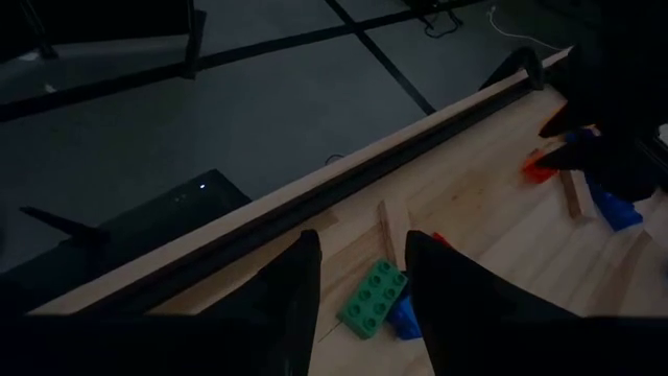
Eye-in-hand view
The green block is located 186 millimetres from the end effector's fingertips.
